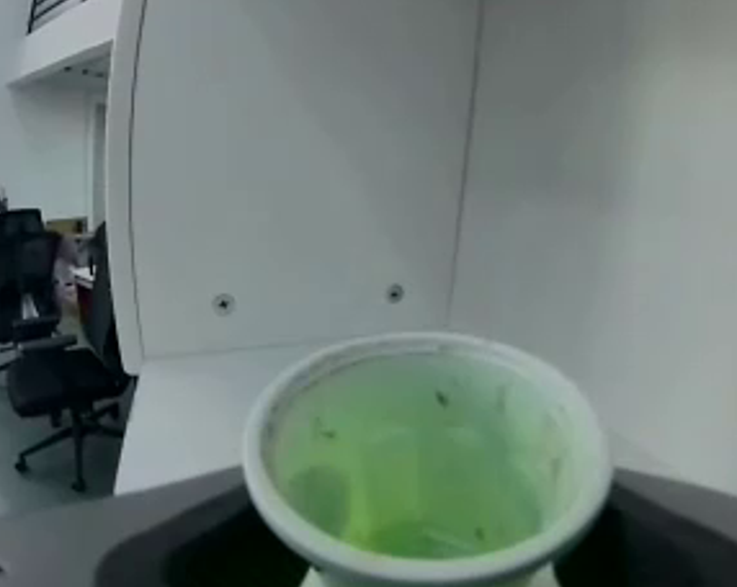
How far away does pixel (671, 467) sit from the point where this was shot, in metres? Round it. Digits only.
0.15
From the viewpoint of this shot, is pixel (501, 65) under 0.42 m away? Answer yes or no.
Yes.
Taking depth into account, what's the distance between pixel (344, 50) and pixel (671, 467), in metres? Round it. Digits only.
0.32
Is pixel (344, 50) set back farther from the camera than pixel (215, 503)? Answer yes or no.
Yes.
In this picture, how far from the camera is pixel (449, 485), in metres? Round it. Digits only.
0.12
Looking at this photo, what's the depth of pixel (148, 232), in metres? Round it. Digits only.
0.23
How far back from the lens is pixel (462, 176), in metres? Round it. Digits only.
0.31
